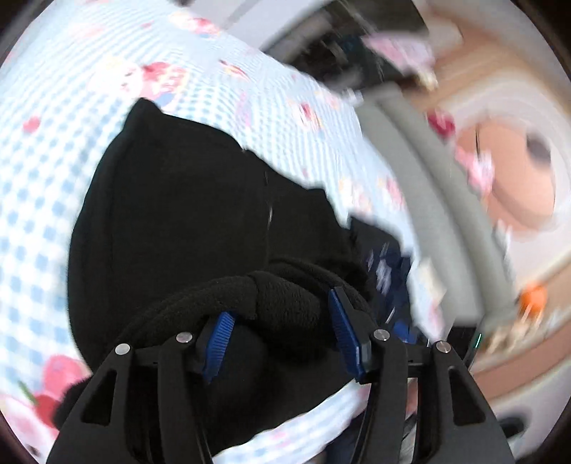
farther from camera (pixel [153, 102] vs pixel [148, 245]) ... pixel [153, 102]
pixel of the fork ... Not in this picture
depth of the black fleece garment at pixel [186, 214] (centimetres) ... 25.4
